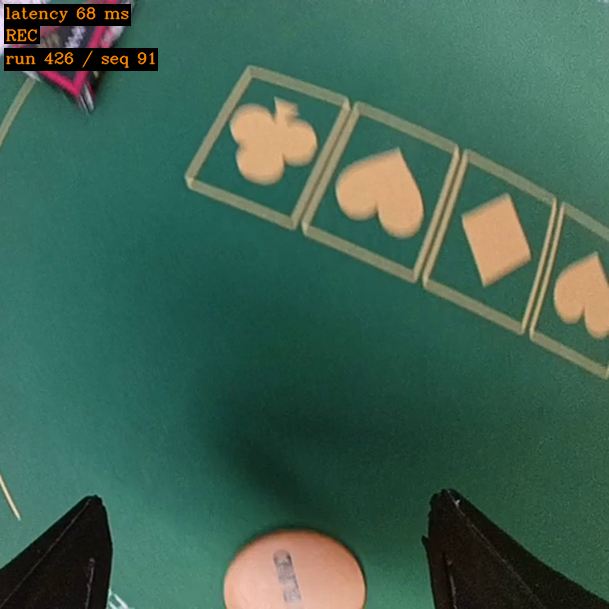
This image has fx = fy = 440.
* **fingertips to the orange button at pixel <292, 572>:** 5.3 cm.
